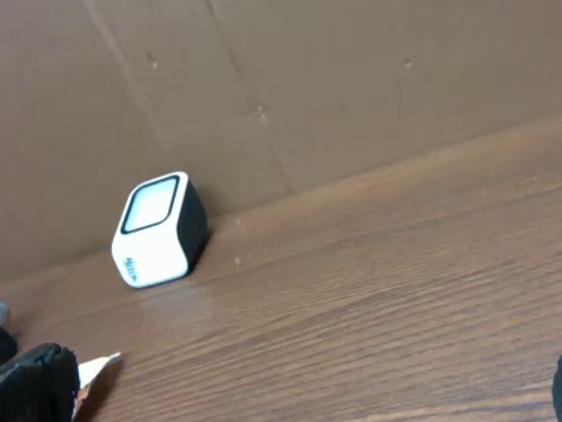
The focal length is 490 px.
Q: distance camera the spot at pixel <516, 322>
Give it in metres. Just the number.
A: 0.317
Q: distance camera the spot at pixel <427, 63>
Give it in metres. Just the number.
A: 0.550
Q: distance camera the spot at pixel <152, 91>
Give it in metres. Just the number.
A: 0.636
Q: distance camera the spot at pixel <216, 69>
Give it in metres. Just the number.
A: 0.604
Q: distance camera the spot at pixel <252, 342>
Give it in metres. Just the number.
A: 0.422
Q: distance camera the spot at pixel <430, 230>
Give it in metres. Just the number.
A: 0.454
